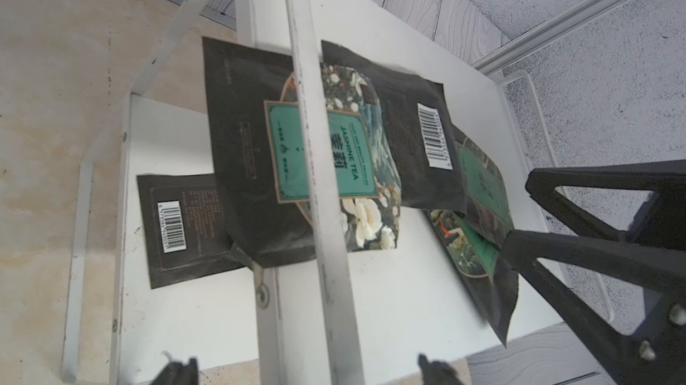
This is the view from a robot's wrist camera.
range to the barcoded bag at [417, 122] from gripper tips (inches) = 5.4
